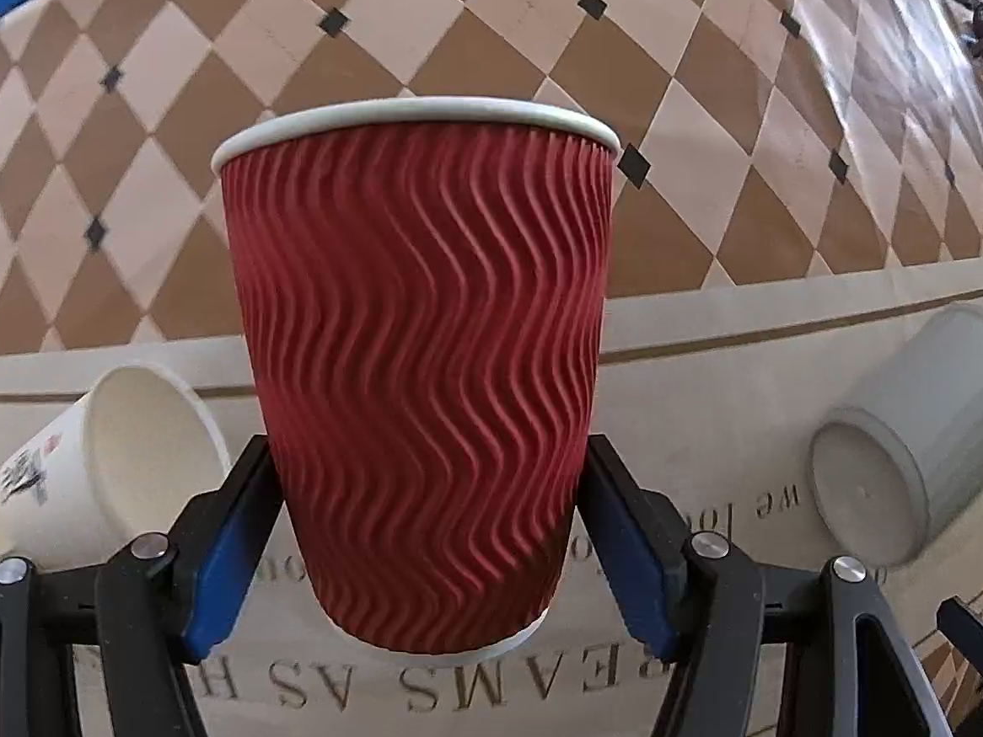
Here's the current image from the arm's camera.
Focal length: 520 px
Taking the white paper cup near <112, 476> as reference, the red ripple paper cup near <424, 375> appears on the right side in the photo.
the red ripple paper cup near <424, 375> is the destination; in depth from the camera, the white paper cup near <112, 476> goes closer
